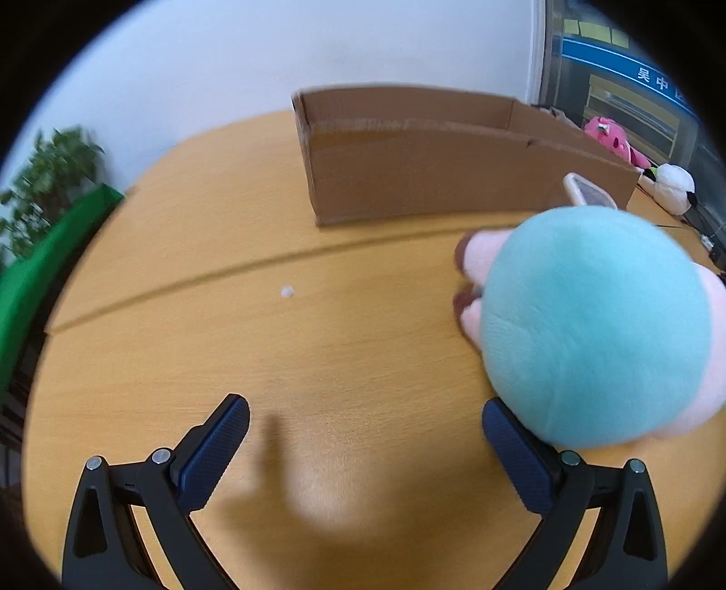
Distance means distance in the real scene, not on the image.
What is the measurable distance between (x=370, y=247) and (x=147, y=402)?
18.5cm

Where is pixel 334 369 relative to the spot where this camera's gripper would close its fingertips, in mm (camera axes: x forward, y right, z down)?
(10, -15, -7)

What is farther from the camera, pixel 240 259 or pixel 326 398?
pixel 240 259

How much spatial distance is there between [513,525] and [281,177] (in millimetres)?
361

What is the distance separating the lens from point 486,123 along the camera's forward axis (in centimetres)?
43.8

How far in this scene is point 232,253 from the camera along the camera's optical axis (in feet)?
0.659

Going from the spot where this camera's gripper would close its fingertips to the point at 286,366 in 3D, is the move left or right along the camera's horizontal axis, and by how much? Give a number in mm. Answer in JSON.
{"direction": "left", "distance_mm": 41}

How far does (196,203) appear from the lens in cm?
26.6

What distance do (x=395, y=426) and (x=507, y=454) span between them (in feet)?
0.178

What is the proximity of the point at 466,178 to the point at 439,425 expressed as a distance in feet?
0.556

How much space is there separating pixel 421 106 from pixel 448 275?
41.9 centimetres

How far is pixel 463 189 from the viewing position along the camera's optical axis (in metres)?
0.190

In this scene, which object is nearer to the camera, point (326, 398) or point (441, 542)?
point (441, 542)

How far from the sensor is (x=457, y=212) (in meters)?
0.213

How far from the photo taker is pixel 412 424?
12.2 cm

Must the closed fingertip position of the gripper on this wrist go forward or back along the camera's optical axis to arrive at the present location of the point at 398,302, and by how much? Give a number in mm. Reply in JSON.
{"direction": "forward", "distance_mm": 36}

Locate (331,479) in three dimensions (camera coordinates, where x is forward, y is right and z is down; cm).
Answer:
(10.6, -1.5, 7.2)

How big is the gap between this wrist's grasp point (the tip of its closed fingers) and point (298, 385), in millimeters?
34

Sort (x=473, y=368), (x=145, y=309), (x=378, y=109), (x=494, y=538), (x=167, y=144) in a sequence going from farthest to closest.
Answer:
(x=167, y=144) → (x=378, y=109) → (x=145, y=309) → (x=473, y=368) → (x=494, y=538)

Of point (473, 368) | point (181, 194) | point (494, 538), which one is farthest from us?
point (181, 194)

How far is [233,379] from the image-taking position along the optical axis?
137 millimetres

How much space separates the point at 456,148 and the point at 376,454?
187 millimetres

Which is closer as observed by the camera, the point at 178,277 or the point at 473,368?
the point at 473,368

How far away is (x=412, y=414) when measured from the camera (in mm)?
125

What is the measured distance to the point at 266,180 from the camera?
28.1cm

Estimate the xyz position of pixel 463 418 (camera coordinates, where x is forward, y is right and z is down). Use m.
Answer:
(0.122, 0.047, 0.050)

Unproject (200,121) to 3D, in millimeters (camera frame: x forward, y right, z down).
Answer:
(597, -511, -596)
